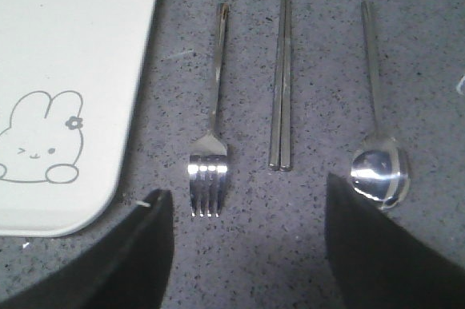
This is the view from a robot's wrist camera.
**Where is the spoon left-right relative to the gripper fingers, and how far (inches)? Round it. Use signs: + is right.**
3

**At what distance from the camera does the silver fork appear (inches)? Round it.**
10

**What lateral offset do the fingertips have to make up to be aligned with the silver fork (inches)? Round it. Count right as positive.**
-1

**how far ahead along the gripper direction is the spoon
Answer in inches. Round it.**
5

